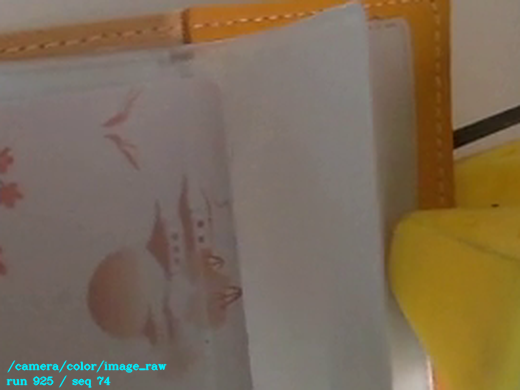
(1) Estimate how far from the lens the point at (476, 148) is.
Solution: ~0.176 m.
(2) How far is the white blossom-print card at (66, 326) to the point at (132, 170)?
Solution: ~0.023 m.
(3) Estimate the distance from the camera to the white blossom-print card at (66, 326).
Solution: ~0.100 m.
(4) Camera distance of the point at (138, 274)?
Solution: ~0.107 m.
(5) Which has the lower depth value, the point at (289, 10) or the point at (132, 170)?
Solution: The point at (132, 170).
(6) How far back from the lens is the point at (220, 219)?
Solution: ~0.115 m.
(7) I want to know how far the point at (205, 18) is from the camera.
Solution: ~0.122 m.
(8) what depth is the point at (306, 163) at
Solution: ~0.110 m.
